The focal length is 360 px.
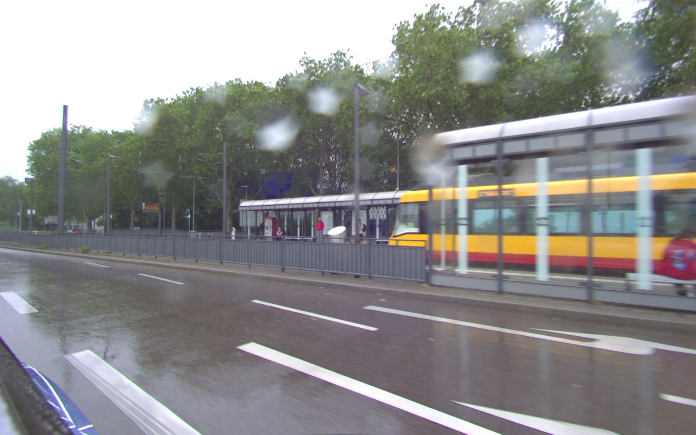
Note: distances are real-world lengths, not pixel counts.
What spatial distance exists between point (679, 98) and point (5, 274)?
688 inches

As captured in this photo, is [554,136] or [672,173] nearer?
[554,136]

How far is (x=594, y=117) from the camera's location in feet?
19.4

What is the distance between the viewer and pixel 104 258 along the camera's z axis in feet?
52.6

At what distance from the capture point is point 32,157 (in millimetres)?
68976

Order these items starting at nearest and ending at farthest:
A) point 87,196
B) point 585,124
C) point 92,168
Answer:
1. point 585,124
2. point 92,168
3. point 87,196

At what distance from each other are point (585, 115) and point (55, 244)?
2622 centimetres

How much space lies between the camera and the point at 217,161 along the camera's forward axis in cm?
3906

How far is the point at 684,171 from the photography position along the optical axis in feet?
33.3

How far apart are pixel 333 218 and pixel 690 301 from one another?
2062 cm

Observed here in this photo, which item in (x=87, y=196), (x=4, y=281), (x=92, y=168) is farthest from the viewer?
(x=87, y=196)

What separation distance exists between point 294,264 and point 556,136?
6.57m

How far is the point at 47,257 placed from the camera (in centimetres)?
1949

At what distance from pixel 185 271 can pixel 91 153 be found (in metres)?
66.9

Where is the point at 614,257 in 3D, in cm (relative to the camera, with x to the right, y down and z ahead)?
(819, 120, 1091)

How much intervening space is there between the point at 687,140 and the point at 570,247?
18.8 feet

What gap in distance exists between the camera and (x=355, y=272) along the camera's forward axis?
27.7 ft

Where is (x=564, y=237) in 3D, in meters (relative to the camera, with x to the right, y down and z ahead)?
(7.15, 0.66, 11.66)

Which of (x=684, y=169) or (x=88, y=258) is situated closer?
(x=684, y=169)

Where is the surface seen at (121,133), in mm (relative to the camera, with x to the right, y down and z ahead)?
(-40869, -14813, 67006)

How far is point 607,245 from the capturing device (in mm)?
10996

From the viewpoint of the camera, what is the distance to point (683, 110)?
517 centimetres

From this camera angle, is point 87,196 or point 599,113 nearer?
point 599,113
